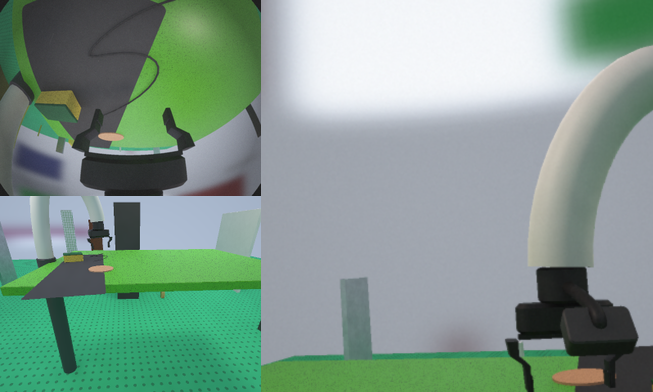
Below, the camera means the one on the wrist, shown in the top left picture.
Between the spot at <146, 124> and the sponge at <58, 106>, the one lying at greater depth is the spot at <146, 124>.
Seen from the camera, the coaster at <111, 136> lies at a depth of 34.8 centimeters.
The distance from the camera to the spot at <137, 18> is 8.3 centimeters.
The spot at <119, 68> appears at a camera distance of 13.6 centimeters.
The straight-line distance between the sponge at <58, 106> and the coaster at <111, 136> is 25.8 centimeters.
Measured from the camera, the spot at <108, 5> is 6.8 centimeters away.
From where the picture was taken, the spot at <188, 62> is about 12.8 centimeters away.
